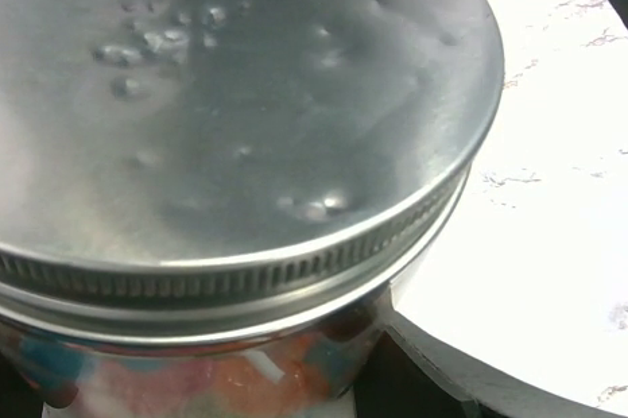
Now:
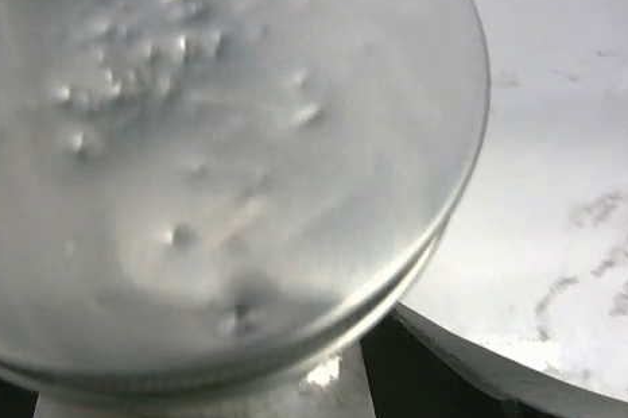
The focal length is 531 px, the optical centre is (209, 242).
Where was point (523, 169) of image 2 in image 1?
[552, 264]
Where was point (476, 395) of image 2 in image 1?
on the gripper
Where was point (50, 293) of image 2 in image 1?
moved
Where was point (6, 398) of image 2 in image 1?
on the gripper
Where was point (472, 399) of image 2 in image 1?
on the gripper
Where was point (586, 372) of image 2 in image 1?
out of view
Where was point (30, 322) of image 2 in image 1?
moved
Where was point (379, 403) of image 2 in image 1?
on the gripper
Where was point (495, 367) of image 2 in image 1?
on the gripper
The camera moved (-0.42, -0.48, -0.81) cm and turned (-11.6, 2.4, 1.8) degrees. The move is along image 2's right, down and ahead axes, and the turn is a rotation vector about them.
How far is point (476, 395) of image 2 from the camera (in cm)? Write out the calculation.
In image 1: it moves with the camera, so can't triangulate
Depth ≈ 8.5 cm
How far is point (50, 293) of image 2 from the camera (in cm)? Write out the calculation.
In image 1: it moved, so can't triangulate
Depth ≈ 6.5 cm
